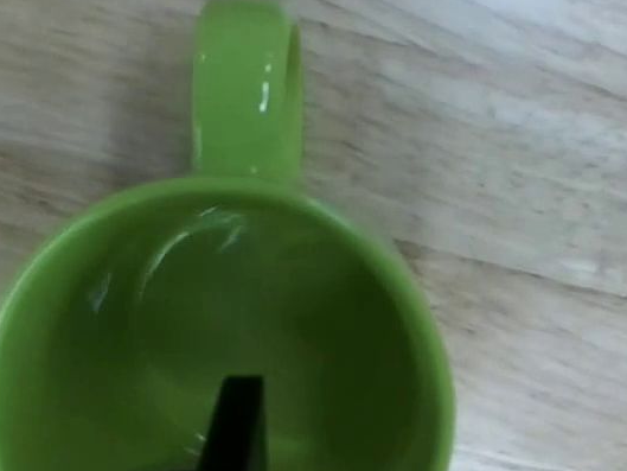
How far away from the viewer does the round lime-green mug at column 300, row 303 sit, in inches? 9.4 inches
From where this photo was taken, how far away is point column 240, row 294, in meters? 0.239 meters
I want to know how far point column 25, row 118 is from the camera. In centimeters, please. 24.6 centimeters
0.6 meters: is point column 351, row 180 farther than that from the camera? No
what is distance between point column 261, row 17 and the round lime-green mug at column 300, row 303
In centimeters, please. 9.2 centimeters
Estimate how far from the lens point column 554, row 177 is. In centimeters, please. 23.9 centimeters
